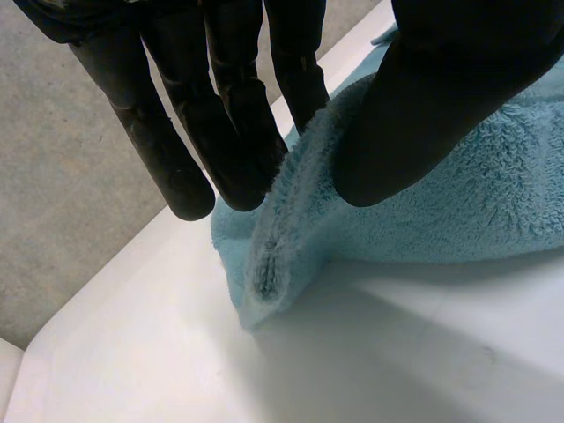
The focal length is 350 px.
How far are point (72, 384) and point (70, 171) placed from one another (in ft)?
1.109

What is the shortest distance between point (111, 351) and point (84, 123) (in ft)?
1.229

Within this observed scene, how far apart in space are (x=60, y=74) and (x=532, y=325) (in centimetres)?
63.6

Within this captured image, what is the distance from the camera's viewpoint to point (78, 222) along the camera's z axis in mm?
561

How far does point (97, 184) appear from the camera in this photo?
1.858ft

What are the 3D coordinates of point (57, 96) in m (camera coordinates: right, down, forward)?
(-0.343, -0.180, 0.522)

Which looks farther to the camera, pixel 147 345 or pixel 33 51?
pixel 33 51

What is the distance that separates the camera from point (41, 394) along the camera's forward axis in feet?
1.217

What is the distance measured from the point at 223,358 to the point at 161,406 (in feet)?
0.183

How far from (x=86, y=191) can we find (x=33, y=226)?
9.2 centimetres

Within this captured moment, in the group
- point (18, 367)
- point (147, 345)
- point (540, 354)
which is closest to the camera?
point (540, 354)

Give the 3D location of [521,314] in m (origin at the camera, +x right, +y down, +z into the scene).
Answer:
(0.092, 0.039, 0.133)

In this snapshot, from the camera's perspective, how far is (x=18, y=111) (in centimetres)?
50.2

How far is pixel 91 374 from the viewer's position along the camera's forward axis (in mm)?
334

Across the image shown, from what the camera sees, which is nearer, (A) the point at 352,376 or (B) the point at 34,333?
(A) the point at 352,376

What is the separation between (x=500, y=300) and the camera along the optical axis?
0.465 ft

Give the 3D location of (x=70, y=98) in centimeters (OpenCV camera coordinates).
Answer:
(-32.8, -18.0, 53.1)

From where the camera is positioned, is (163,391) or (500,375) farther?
(163,391)

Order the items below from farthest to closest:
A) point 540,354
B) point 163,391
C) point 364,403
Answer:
point 163,391, point 364,403, point 540,354

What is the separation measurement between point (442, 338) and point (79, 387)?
0.341 meters

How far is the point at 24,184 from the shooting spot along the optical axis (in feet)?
1.697

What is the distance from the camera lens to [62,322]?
0.507 m

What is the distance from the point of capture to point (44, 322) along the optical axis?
1.818 ft
